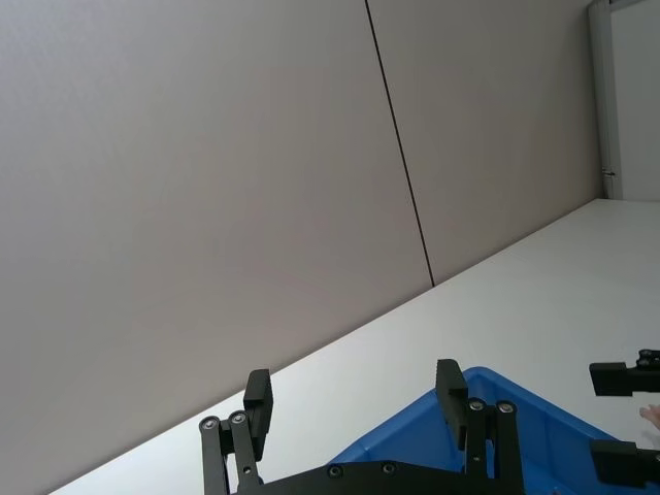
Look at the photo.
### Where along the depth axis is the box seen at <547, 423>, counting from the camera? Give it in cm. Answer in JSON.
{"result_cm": 28.7}

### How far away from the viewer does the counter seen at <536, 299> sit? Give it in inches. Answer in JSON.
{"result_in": 21.4}

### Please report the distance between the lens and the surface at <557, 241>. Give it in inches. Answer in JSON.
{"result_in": 26.7}

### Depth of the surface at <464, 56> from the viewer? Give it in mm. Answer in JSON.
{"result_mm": 610}

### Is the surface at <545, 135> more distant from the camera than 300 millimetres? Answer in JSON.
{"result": true}

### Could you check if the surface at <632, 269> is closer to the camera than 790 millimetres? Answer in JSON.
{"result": true}

